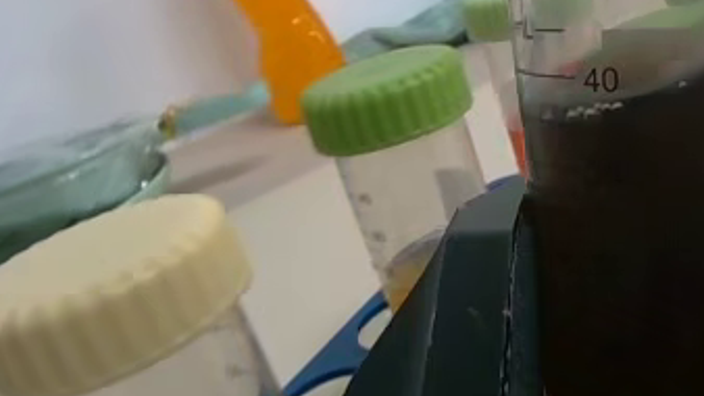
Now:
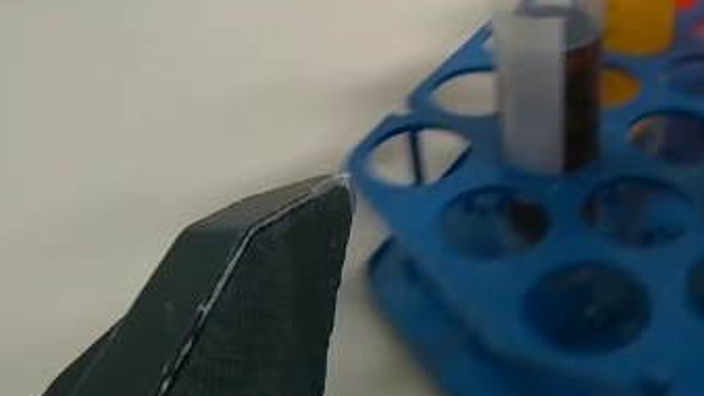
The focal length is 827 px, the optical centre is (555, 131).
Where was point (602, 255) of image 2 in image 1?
out of view
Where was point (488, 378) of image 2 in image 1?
out of view
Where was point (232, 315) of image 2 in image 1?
on the gripper
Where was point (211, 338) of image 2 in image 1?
on the gripper
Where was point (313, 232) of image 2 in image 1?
on the gripper
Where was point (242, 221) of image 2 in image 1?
on the gripper
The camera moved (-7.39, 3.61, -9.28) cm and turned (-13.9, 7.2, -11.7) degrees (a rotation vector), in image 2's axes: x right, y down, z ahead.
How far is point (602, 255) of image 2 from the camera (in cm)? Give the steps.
Same point in image 1: out of view, so can't triangulate
Depth ≈ 18.4 cm
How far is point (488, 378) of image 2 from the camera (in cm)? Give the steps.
Same point in image 1: out of view, so can't triangulate
Depth ≈ 20.4 cm
